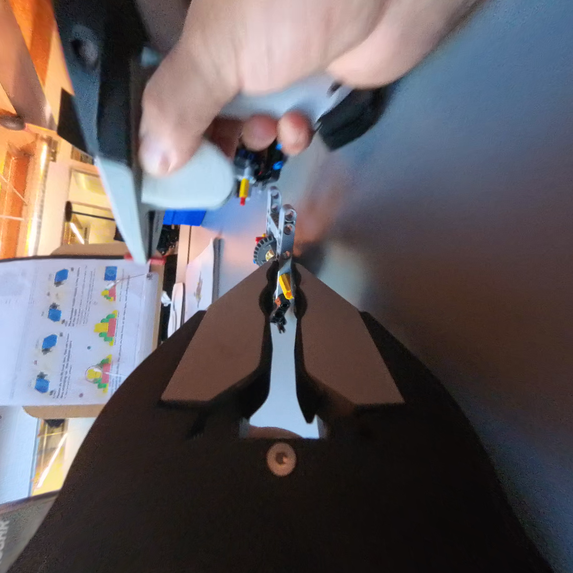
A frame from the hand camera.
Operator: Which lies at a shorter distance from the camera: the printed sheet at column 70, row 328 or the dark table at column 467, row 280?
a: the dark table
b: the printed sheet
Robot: a: the dark table
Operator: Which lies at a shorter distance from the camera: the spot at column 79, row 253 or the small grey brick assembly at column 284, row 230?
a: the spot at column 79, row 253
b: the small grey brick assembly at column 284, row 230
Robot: b: the small grey brick assembly at column 284, row 230
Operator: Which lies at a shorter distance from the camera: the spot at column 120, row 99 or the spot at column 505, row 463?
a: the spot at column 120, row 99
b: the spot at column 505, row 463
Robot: b: the spot at column 505, row 463
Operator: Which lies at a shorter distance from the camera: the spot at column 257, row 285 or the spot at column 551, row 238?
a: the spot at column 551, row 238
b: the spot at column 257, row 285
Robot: a: the spot at column 551, row 238
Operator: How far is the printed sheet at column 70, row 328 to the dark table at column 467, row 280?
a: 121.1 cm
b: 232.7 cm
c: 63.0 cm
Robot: c: 63.0 cm
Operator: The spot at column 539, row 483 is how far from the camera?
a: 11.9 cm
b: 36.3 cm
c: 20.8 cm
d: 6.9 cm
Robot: d: 6.9 cm
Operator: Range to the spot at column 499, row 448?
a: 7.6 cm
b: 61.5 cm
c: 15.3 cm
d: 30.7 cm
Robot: a: 7.6 cm
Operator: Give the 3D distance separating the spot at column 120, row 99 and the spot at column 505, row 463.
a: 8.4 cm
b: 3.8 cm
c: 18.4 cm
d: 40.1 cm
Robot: c: 18.4 cm
